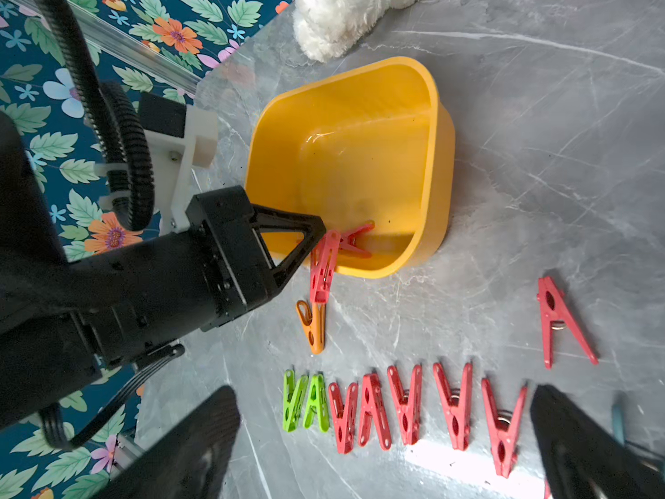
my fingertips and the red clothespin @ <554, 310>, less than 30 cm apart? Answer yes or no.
Yes
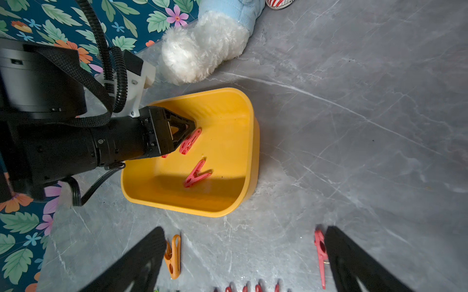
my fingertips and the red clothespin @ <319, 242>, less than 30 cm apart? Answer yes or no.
Yes
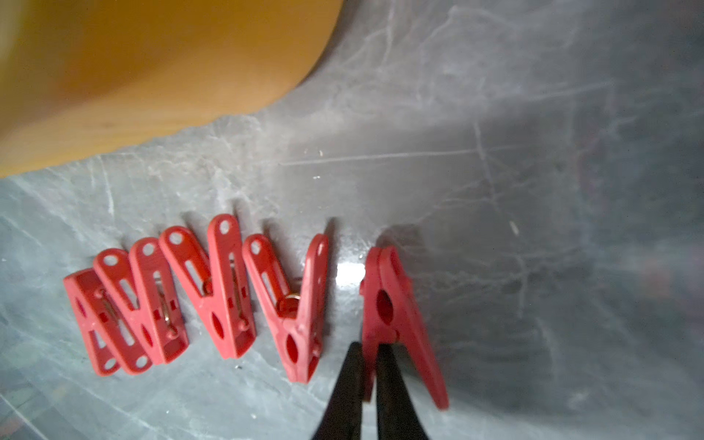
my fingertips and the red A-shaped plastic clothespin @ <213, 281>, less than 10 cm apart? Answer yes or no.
Yes
